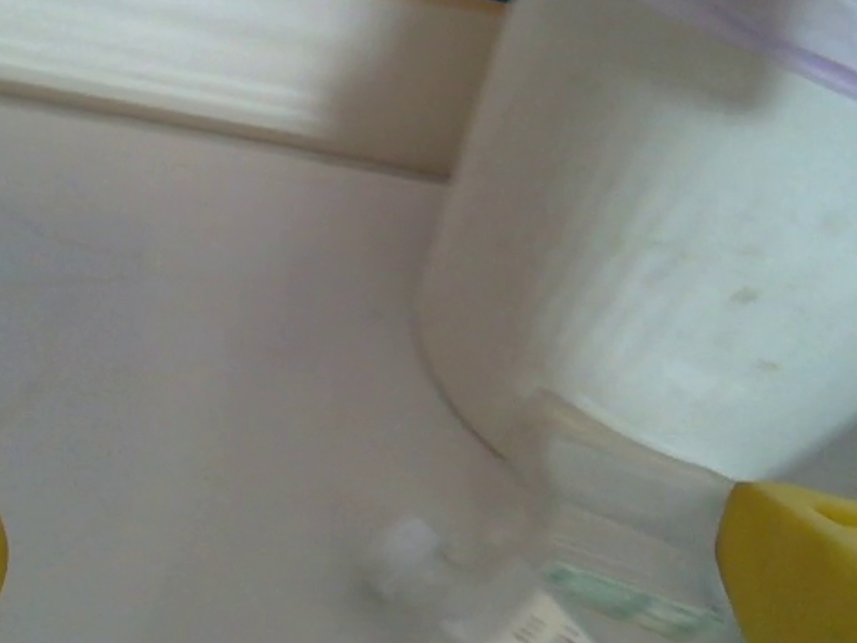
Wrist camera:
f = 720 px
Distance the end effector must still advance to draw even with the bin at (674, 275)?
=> 160 mm
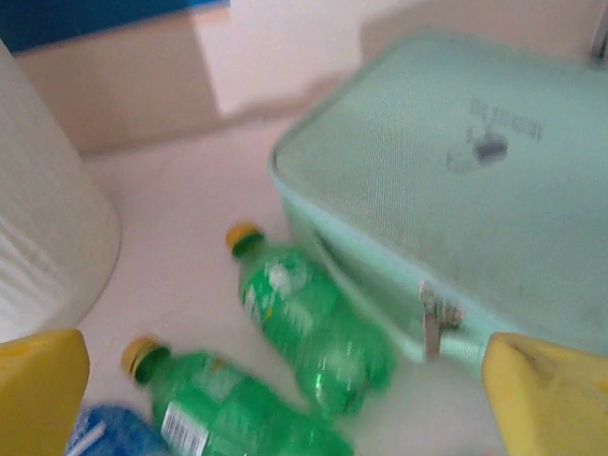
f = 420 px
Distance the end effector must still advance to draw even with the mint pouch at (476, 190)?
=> 167 mm
